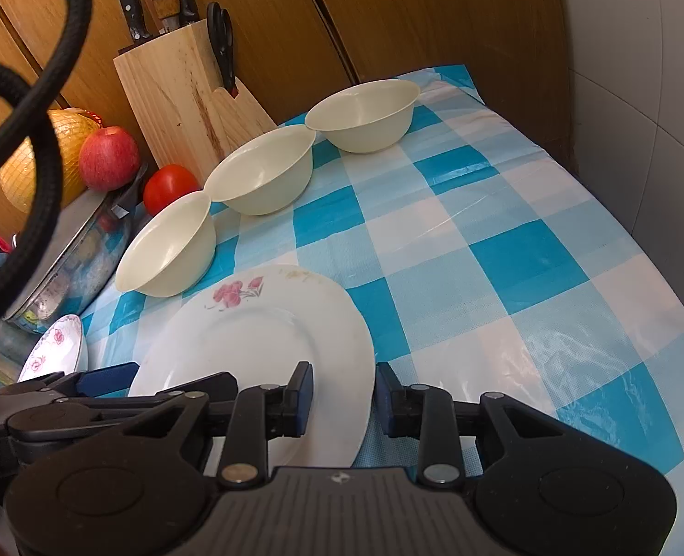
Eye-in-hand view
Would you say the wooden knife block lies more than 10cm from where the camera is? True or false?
True.
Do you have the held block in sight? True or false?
False.
